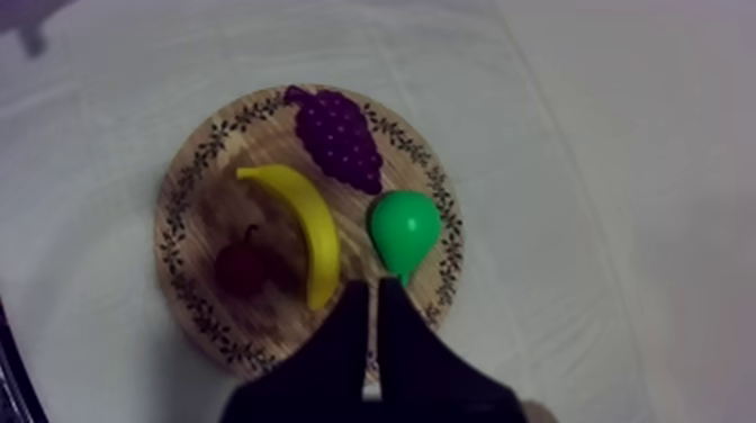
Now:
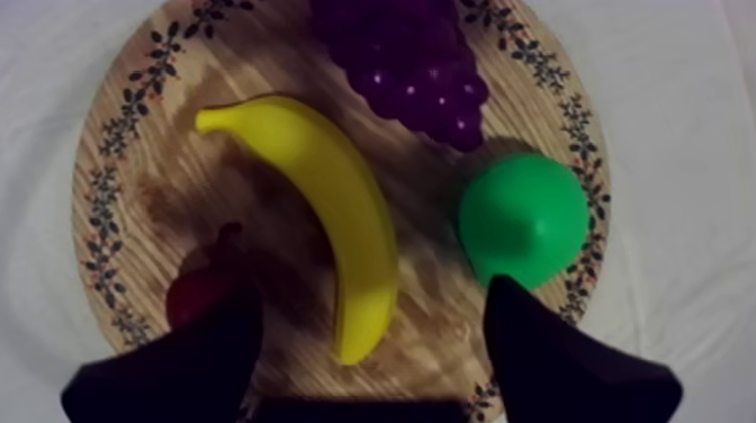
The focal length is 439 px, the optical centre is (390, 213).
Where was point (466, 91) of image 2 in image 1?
[372, 160]
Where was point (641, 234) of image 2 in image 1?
[491, 249]
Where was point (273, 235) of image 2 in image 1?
[272, 237]
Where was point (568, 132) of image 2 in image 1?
[431, 186]
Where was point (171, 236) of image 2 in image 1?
[215, 235]
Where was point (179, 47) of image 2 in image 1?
[227, 134]
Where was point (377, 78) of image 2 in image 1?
[329, 152]
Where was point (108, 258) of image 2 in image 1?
[175, 243]
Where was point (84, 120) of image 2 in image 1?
[169, 166]
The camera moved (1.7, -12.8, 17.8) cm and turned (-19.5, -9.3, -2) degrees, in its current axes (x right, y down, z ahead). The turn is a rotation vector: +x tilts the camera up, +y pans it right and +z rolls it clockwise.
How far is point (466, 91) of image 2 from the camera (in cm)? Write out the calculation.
In image 1: (372, 160)
Lens distortion: small
With the camera's turn undone = (372, 160) rotated by (19.5, 9.3, 2) degrees = (451, -5)
Parallax in y = -5 - 91 = -96 px
Pixels from centre = -5 - 213 = -218 px
Depth = (focal length * move down - pixels from centre * move ahead) / parallax = (439 * (-12.8) - (-218) * 17.8) / (-96) = (-5619.2 - (-3880.4)) / (-96) = -1738.8 / (-96) = 18.1 cm
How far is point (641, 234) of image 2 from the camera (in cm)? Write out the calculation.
In image 1: (491, 249)
Lens distortion: too large to triangulate
Depth ≈ 26.6 cm
